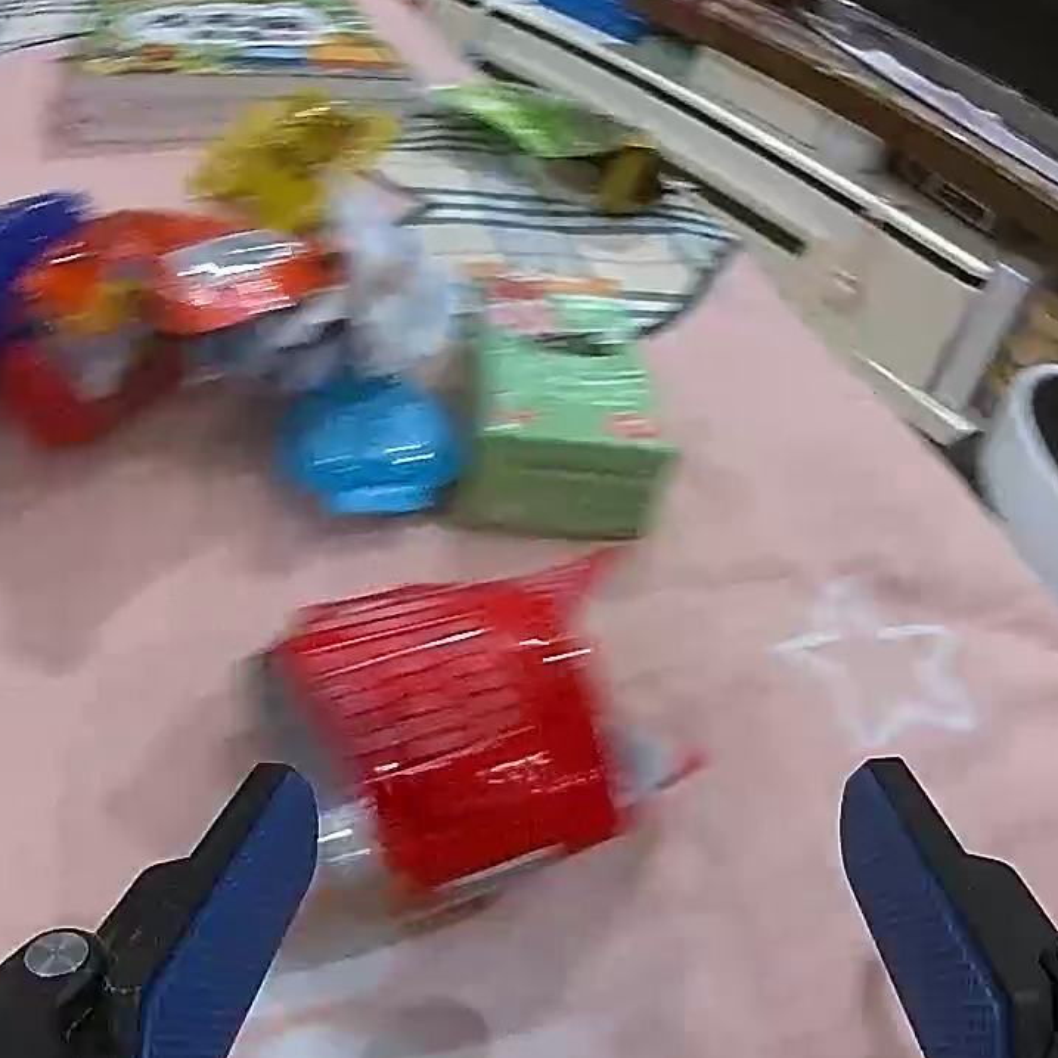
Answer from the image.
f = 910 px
Which image half, right or left, should the arm drop a lid in so it is on the other side from the orange-red packet at (143, 307)? right
Would a person facing the camera need to reach to their right to get the yellow wrapper at (291, 152)? yes
If a robot mixed up left and right and fetched what it thought was the right one of the blue cup and the green wrapper at (542, 123) in this image, which would it bring, the blue cup or the green wrapper at (542, 123)? the blue cup
Suppose someone insists the blue cup is not farther from the camera than the red wrapper at (468, 735). Are they right or wrong? wrong
If the orange-red packet at (143, 307) were stacked directly on top of the red wrapper at (468, 735), which way would the orange-red packet at (143, 307) have to shift sideways in the image: left or right? right
